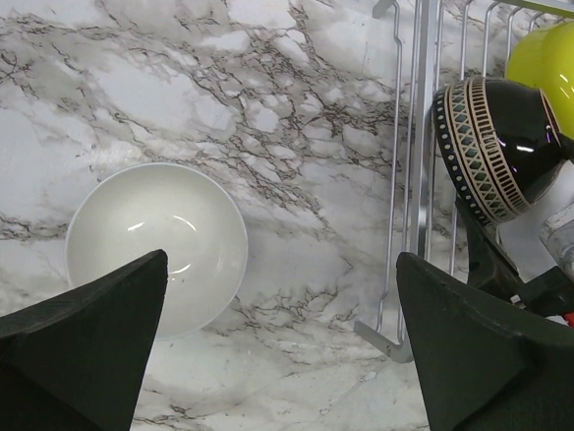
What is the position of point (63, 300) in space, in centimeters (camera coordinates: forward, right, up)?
(9.7, -5.6, -2.1)

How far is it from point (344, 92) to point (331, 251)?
147mm

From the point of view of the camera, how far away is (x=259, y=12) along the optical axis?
33.5cm

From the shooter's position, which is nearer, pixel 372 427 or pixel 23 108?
pixel 23 108

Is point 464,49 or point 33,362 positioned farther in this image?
point 464,49

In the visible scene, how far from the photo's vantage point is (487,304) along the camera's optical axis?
0.299 feet

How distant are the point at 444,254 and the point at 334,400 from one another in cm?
17.6

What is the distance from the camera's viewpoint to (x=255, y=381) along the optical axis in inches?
13.41

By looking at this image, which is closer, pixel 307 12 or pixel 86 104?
pixel 86 104

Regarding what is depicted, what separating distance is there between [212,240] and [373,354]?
186 mm

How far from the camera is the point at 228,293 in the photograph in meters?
0.297

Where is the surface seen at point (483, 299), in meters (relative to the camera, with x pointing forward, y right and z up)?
(0.094, 0.049, -0.021)

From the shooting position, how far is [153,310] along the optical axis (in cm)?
13.6

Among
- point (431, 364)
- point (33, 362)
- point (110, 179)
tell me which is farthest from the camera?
point (110, 179)

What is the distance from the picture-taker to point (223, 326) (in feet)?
1.096

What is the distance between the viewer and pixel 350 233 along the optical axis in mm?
357

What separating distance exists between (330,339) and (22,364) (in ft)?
1.012

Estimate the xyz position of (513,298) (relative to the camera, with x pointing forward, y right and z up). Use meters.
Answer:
(0.220, 0.133, -0.049)

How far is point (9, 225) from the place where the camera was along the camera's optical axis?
0.977ft

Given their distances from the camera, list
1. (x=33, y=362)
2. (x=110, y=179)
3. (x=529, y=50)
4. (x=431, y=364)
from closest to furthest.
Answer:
(x=33, y=362)
(x=431, y=364)
(x=110, y=179)
(x=529, y=50)

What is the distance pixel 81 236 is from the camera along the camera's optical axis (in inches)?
10.47

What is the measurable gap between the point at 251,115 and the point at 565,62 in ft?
0.848

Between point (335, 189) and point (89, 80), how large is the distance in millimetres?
222
